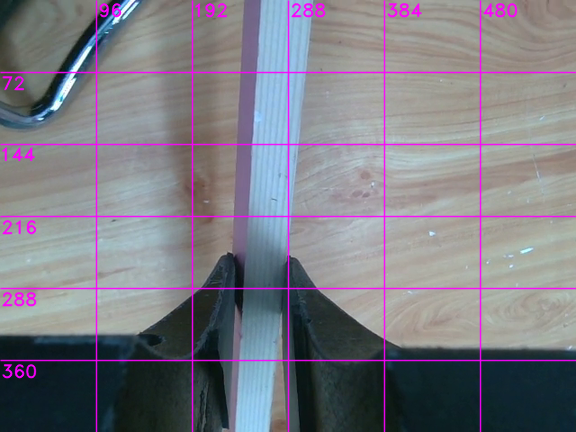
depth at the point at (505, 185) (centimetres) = 24.0
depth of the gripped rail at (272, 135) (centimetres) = 12.3
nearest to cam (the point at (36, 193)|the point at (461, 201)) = point at (36, 193)
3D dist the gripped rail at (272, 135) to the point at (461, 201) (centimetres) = 15.7
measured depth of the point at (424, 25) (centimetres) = 20.0
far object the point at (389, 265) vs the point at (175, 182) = point at (389, 265)
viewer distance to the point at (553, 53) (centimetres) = 21.9
